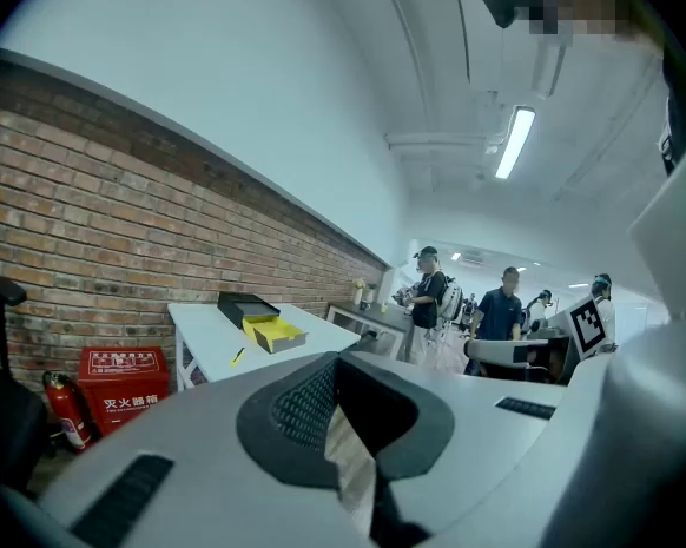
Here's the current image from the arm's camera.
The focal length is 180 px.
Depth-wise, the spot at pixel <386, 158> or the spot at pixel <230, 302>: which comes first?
The spot at pixel <230, 302>.
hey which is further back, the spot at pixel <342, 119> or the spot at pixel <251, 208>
That's the spot at pixel <342, 119>.
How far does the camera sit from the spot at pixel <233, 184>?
Roughly 72.4 cm.
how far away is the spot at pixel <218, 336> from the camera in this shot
It's about 53.0 cm away.
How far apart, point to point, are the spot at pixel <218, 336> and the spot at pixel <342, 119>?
Approximately 156.4 cm.
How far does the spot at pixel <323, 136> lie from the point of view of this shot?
98.0 cm or so.
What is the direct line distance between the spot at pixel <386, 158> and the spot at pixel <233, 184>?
The distance is about 193.9 cm.
